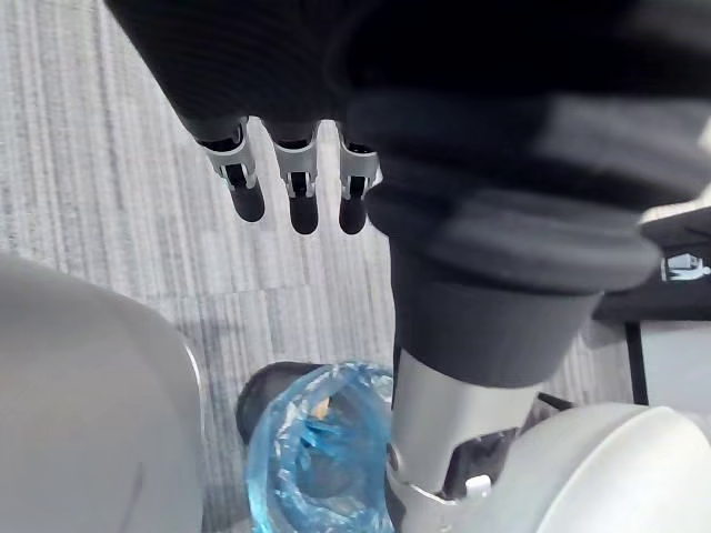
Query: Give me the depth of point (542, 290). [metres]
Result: 0.059 metres
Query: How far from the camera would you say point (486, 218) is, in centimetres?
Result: 5.7 centimetres
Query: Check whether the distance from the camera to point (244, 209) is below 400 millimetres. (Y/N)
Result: Y
